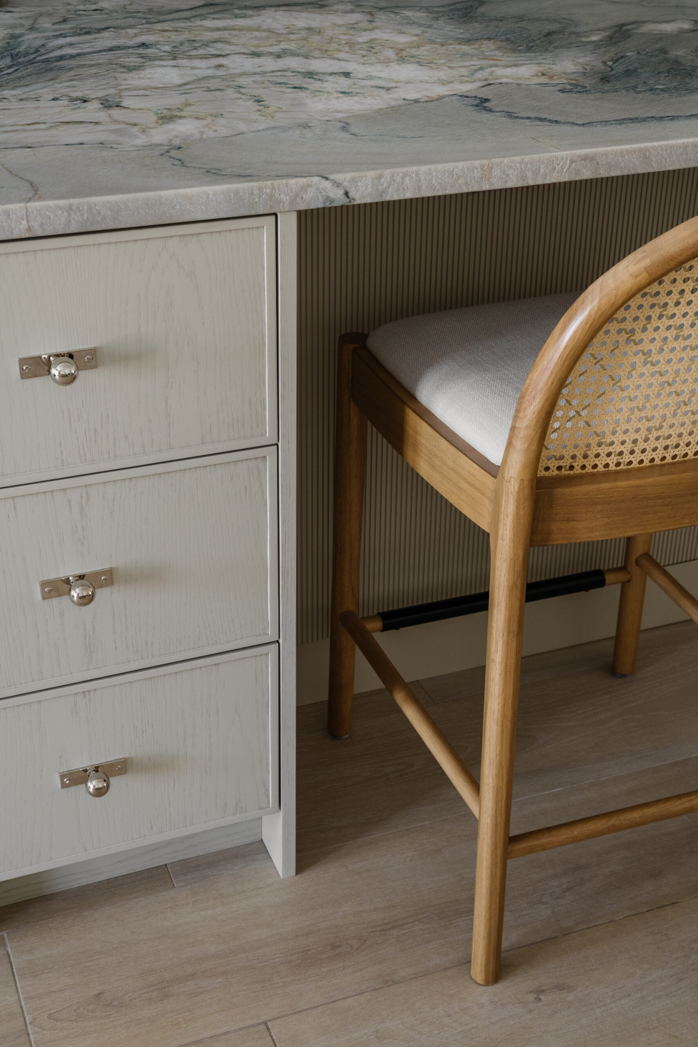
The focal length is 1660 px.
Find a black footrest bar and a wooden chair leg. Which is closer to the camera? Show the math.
Black footrest bar: pixel (483, 600), depth ≈ 258.3 cm
Wooden chair leg: pixel (500, 735), depth ≈ 204.5 cm
Comparison: 204.5 < 258.3
Answer: wooden chair leg
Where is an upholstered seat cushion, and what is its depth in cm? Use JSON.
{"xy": [470, 363], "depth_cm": 210.2}
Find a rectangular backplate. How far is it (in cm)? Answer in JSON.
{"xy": [45, 363], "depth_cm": 187.2}
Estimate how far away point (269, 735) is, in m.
2.202
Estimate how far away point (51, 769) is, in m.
2.101
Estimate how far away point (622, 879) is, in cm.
235.0
